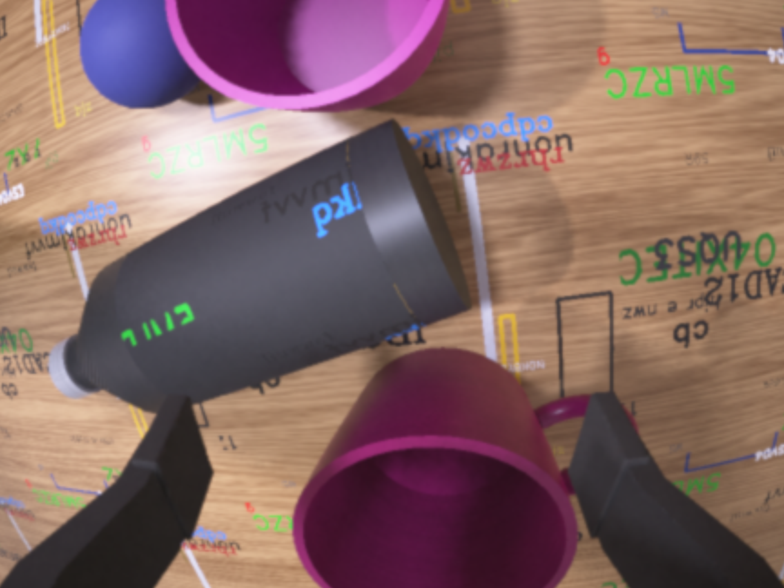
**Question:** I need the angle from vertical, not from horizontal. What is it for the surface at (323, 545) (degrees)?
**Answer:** 3

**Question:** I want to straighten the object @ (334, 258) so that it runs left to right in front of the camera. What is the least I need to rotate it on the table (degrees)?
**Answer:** 23

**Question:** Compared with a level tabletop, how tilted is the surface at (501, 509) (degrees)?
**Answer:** 84

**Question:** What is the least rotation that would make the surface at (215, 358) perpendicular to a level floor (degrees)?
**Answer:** 68

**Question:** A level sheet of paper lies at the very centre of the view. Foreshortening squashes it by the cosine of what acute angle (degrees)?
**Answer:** 18

